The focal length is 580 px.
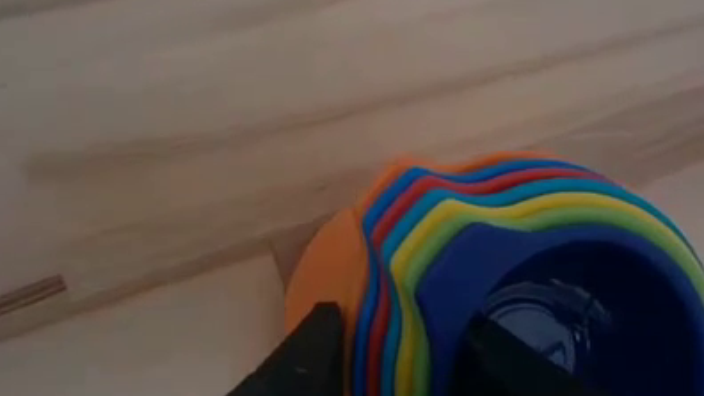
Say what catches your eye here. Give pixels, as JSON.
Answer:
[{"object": "nested measuring cups", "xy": [537, 336]}]

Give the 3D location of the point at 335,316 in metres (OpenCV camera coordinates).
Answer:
(-0.003, 0.020, 0.097)

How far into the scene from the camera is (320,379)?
0.238 ft

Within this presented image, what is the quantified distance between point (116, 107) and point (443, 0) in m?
0.099

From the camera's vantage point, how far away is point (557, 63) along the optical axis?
19.4cm

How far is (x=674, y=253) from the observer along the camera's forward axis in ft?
0.339

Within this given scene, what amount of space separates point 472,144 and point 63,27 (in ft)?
0.384

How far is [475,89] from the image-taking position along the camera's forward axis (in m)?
0.182

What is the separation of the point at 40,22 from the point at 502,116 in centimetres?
13.2

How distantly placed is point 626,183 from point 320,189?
115 millimetres

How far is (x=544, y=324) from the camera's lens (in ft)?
0.385

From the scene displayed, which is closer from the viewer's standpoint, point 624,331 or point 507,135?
point 624,331

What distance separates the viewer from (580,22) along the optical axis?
19.7 centimetres

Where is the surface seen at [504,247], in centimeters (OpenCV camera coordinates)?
(2.4, 0.8, 9.2)

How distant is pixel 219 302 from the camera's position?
0.152 metres

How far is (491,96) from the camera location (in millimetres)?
184

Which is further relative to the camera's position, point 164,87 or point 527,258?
point 164,87

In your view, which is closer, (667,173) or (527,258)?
(527,258)
